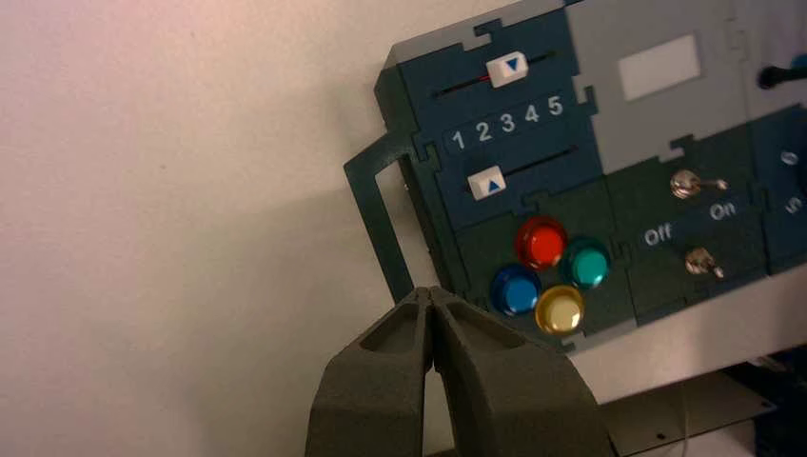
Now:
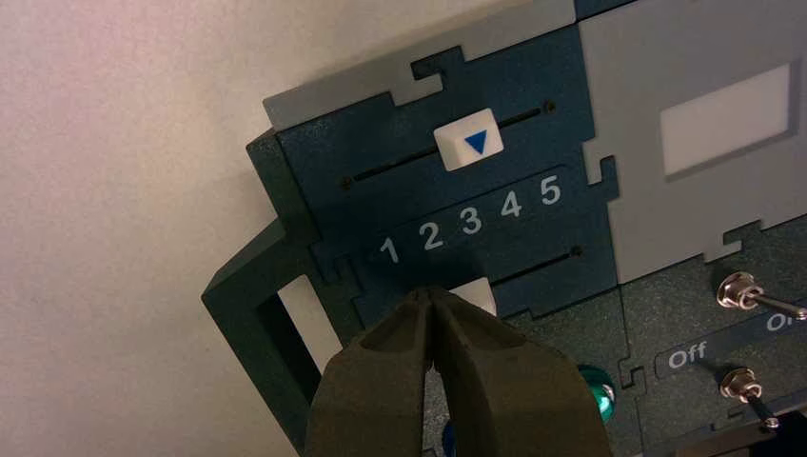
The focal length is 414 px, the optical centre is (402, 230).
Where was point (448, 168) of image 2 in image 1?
[494, 85]
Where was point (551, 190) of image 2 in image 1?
[556, 105]
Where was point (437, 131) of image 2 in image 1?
[488, 64]
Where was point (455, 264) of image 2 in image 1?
[498, 152]
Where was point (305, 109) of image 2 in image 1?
[415, 50]
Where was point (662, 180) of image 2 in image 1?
[625, 103]
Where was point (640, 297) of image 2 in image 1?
[619, 186]
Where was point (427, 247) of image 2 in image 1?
[481, 139]
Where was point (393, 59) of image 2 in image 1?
[463, 25]
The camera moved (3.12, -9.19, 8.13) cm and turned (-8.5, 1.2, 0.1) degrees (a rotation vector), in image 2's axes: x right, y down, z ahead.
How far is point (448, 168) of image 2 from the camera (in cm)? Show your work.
In image 1: (494, 85)
Lens distortion: small
Corrected for the turn = (494, 85) rotated by (8.5, -1.2, -0.1) degrees = (490, 12)
Parallax in y = 12 - 168 = -156 px
Pixels from centre = 12 - 230 = -218 px
Depth = (focal length * move down - pixels from centre * move ahead) / parallax = (414 * (-9.19) - (-218) * 8.13) / (-156) = (-3804.66 - (-1772.34)) / (-156) = -2032.32 / (-156) = 13.0 cm
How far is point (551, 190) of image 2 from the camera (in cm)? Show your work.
In image 1: (556, 105)
Lens distortion: small
Corrected for the turn = (556, 105) rotated by (8.5, -1.2, -0.1) degrees = (555, 35)
Parallax in y = 35 - 190 = -155 px
Pixels from centre = 35 - 230 = -195 px
Depth = (focal length * move down - pixels from centre * move ahead) / parallax = (414 * (-9.19) - (-195) * 8.13) / (-155) = (-3804.66 - (-1585.35)) / (-155) = -2219.31 / (-155) = 14.3 cm
